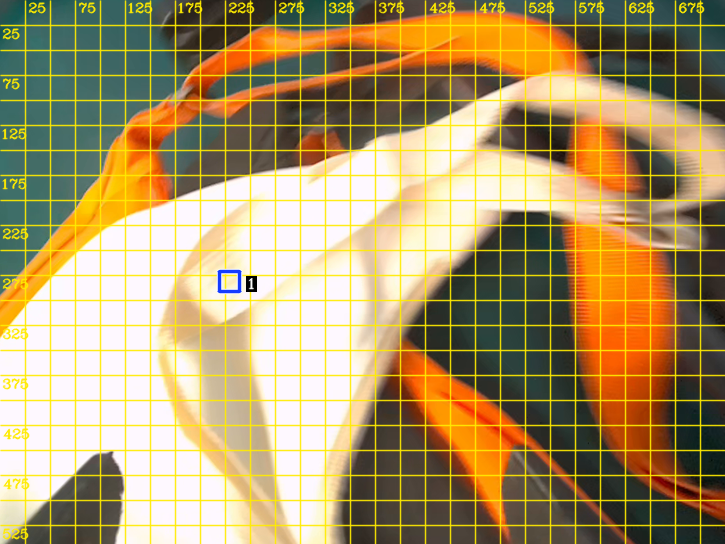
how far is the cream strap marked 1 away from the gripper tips The gap between the jaw tips and the cream strap marked 1 is about 90 mm.
